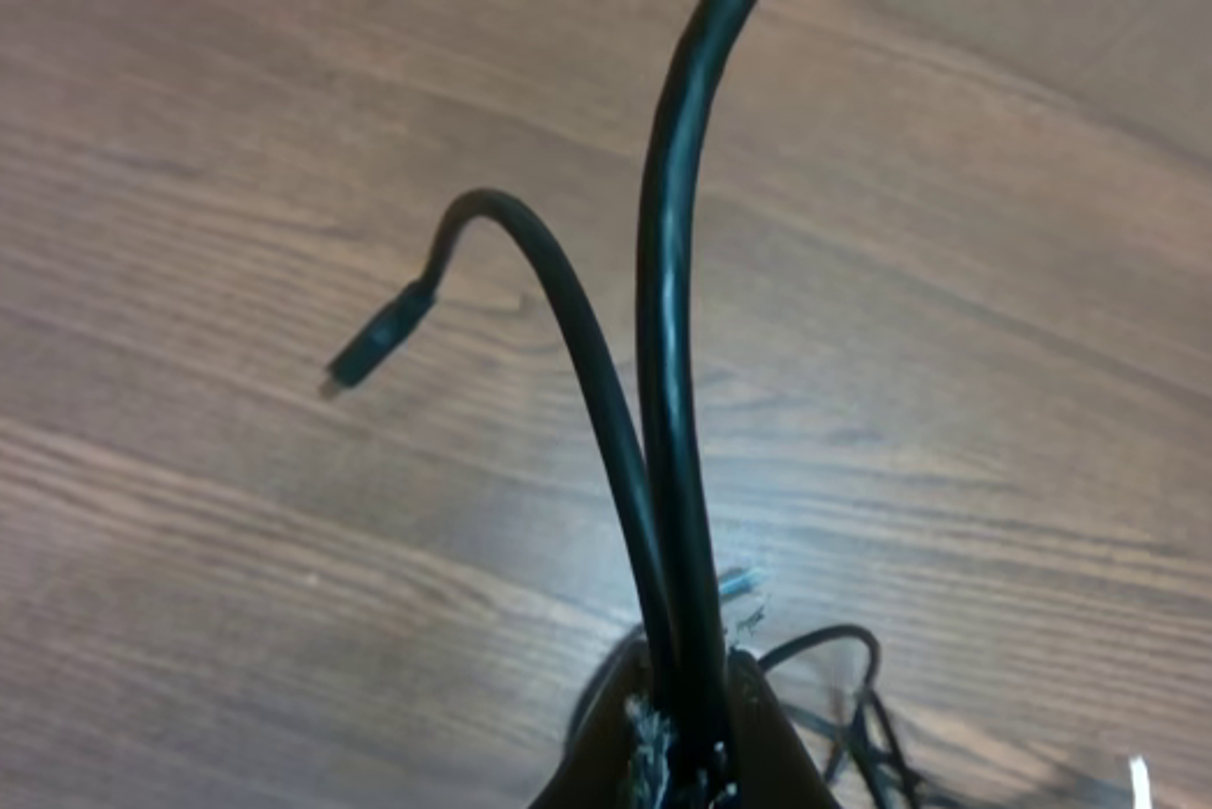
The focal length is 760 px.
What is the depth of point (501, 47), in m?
0.378
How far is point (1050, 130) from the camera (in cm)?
45.4
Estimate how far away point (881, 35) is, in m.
0.440
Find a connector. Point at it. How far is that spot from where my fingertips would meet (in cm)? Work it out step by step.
Where the fingertips would meet: at (699, 684), depth: about 9.5 cm
Connector: at (383, 334), depth: about 32.9 cm
Forward = object depth - fingertip depth = 32.9 - 9.5 = 23.4 cm
Right of the fingertips: about -14.1 cm
Down from the fingertips: about -7.0 cm
Total distance = sqrt(forward^2 + right^2 + down^2) = sqrt(23.4^2 + (-14.1)^2 + (-7.0)^2) = 28.2 cm
